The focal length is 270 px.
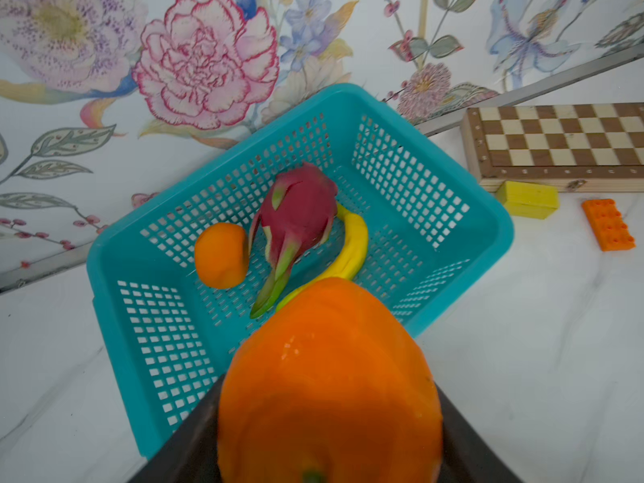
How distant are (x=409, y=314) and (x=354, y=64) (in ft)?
0.97

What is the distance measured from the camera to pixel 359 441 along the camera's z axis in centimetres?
6.8

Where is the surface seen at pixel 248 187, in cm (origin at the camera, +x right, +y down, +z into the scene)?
(-9.3, -6.4, 34.2)

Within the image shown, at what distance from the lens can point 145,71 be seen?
27.4cm

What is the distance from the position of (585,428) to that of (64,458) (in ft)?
1.79

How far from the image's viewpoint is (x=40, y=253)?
0.42 m

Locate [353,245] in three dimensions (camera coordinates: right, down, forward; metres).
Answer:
(0.039, 0.004, 0.326)

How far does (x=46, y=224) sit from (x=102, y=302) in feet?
0.75

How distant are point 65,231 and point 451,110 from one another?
0.63 meters

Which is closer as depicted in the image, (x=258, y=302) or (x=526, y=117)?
(x=258, y=302)

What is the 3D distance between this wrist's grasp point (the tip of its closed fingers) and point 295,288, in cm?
25.3

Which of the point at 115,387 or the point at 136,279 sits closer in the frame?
the point at 136,279

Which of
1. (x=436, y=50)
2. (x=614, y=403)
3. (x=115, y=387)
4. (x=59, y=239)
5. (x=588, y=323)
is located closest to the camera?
(x=614, y=403)

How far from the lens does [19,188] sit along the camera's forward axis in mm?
325

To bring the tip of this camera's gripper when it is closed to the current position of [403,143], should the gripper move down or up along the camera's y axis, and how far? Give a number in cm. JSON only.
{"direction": "up", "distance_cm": 15.2}

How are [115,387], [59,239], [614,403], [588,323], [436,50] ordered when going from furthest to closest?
[59,239] → [436,50] → [115,387] → [588,323] → [614,403]

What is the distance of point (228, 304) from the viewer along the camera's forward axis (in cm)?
34.7

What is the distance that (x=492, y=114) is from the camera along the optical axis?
38.6 centimetres

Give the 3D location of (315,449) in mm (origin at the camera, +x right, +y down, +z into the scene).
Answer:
(-2, 48, 68)

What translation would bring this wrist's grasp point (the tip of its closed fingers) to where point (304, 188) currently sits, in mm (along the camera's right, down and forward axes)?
(-20, -105, 211)

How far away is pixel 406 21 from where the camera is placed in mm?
324

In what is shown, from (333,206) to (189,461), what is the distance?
283 millimetres

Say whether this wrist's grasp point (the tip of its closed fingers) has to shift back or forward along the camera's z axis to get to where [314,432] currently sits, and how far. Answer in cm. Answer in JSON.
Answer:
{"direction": "back", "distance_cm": 2.7}

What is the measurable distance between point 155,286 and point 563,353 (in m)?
0.46

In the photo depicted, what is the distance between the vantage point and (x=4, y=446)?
0.32m

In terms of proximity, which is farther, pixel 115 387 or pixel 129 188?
pixel 129 188

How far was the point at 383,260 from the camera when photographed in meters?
0.35
